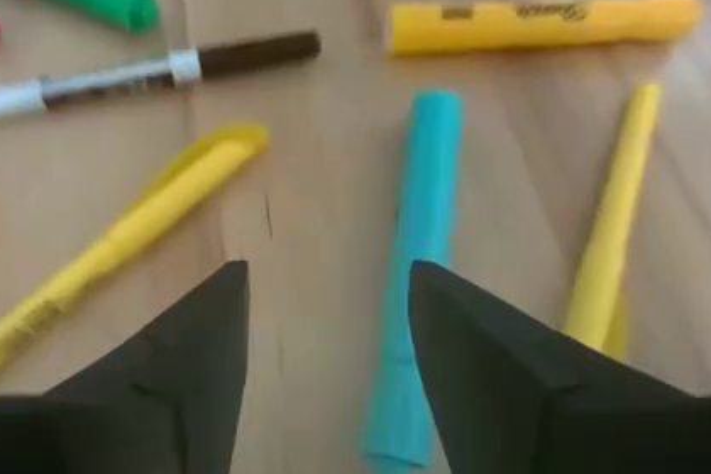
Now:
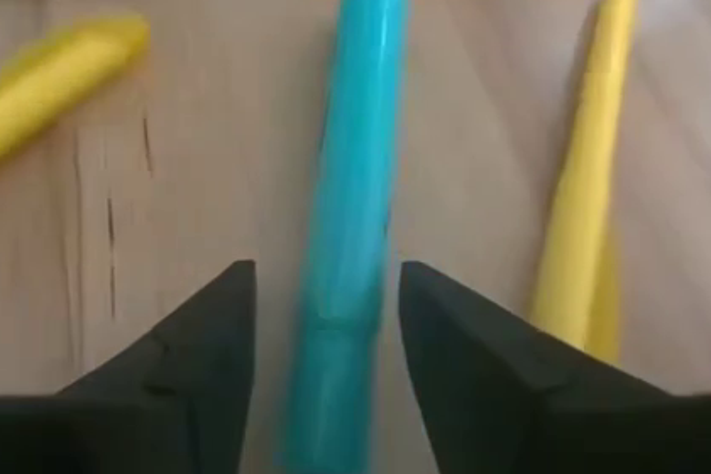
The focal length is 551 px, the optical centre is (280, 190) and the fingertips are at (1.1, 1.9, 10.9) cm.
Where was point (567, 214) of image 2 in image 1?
[589, 274]
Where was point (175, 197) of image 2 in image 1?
[289, 258]
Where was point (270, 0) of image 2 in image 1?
[357, 103]
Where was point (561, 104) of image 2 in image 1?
[591, 183]
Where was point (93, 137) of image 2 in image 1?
[231, 213]
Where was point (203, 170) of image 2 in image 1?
[309, 238]
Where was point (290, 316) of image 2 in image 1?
[373, 351]
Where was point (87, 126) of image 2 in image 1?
[226, 204]
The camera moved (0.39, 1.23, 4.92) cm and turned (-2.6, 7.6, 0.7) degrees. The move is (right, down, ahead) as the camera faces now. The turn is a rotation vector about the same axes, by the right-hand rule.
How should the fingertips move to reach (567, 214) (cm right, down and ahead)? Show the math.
In image 1: (589, 274)
Lens distortion: small
Corrected for the turn = (589, 274) rotated by (2.6, -7.6, -0.7) degrees = (498, 241)
Parallax in x = 498 - 567 = -69 px
Pixels from centre = 498 - 280 = 218 px
Depth = (focal length * move right - pixels from centre * move ahead) / parallax = (551 * 0.39 - 218 * 4.92) / (-69) = (214.89 - 1072.56) / (-69) = -857.67 / (-69) = 12.4 cm
Right of the camera = (x - centre x) * depth / focal length = (567 - 280) * 12.4 / 551 = 6.5 cm
Down from the camera = (y - centre y) * depth / focal length = (214 - 190) * 12.4 / 551 = 0.5 cm
Offset = (right, down, depth) - fingertips = (6.5, 0.5, 12.4) - (1.1, 1.9, 10.9) = (5.4, -1.4, 1.5) cm
Is that point where the fingertips would close? no
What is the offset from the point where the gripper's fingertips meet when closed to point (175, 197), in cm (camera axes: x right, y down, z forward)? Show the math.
In image 1: (289, 258)
Lens distortion: small
Corrected for the turn = (289, 258) rotated by (2.6, -7.6, -0.7) degrees = (216, 233)
Parallax in x = 216 - 175 = 41 px
Pixels from centre = 216 - 280 = -64 px
Depth = (focal length * move right - pixels from centre * move ahead) / parallax = (551 * 0.39 - (-64) * 4.92) / 41 = (214.89 - (-314.88)) / 41 = 529.77 / 41 = 12.9 cm
Right of the camera = (x - centre x) * depth / focal length = (175 - 280) * 12.9 / 551 = -2.5 cm
Down from the camera = (y - centre y) * depth / focal length = (197 - 190) * 12.9 / 551 = 0.2 cm
Offset = (right, down, depth) - fingertips = (-2.5, 0.2, 12.9) - (1.1, 1.9, 10.9) = (-3.6, -1.7, 2.0) cm
Is that point where the fingertips would close? no
